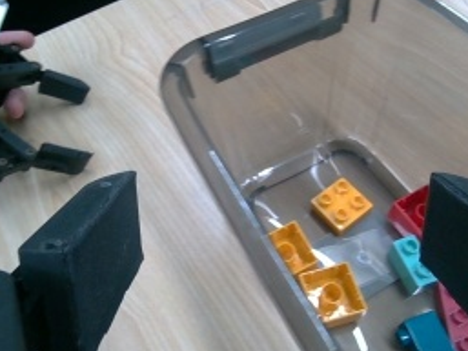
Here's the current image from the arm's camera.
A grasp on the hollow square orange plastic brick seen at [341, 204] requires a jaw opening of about 1.3 inches.
